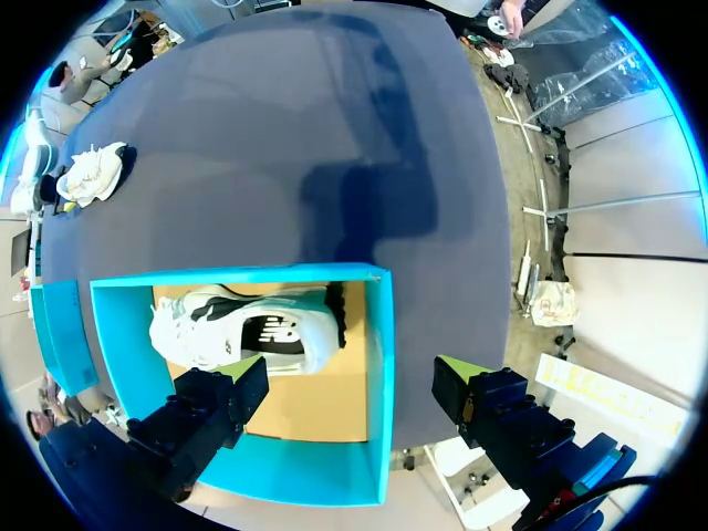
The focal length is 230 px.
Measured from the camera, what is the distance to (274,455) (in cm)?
27.3

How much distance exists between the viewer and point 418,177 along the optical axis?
30.1 centimetres

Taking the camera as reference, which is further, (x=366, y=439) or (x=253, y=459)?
(x=366, y=439)

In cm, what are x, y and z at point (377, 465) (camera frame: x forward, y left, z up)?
(19.9, -2.9, -22.4)

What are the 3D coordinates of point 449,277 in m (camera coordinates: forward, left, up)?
(0.311, -0.138, -0.009)

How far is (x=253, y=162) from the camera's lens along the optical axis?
0.957 feet

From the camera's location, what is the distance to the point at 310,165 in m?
0.29

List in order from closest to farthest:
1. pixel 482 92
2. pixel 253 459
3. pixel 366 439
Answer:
1. pixel 253 459
2. pixel 366 439
3. pixel 482 92

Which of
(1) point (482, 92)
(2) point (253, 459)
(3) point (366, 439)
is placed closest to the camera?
(2) point (253, 459)

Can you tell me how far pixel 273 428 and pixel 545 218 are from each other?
5.547 feet

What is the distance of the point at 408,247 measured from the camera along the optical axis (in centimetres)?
30.6

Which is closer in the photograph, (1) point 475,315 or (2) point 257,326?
(2) point 257,326

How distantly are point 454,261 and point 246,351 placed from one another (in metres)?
0.30

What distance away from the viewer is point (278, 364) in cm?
22.1

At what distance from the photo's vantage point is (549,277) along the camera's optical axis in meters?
1.13

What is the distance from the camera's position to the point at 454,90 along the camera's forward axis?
29.3 centimetres

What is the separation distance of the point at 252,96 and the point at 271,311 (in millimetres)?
349

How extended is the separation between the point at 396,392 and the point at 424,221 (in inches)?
10.04

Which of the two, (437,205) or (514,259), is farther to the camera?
(514,259)

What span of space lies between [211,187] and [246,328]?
215 millimetres

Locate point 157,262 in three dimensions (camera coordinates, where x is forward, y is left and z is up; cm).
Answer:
(29.4, 32.8, 1.4)

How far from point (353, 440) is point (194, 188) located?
1.583 ft

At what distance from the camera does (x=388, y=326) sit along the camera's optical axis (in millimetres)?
166
